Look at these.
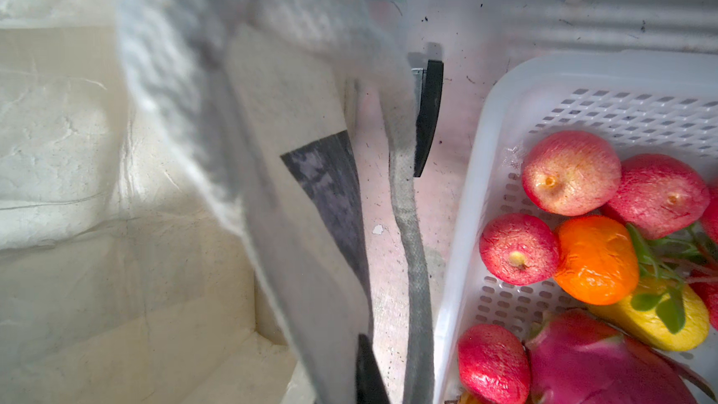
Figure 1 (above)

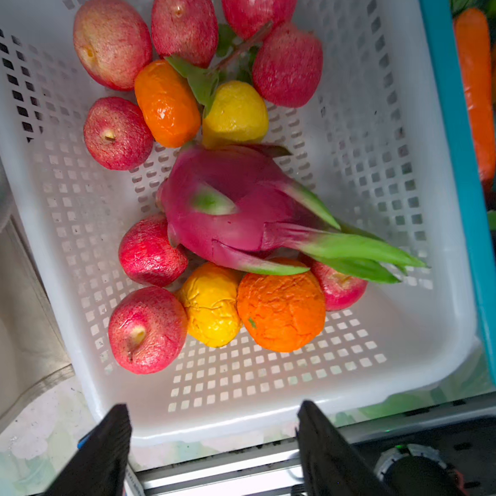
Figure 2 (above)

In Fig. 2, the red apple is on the left.
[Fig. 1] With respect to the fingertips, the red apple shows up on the right side of the frame.
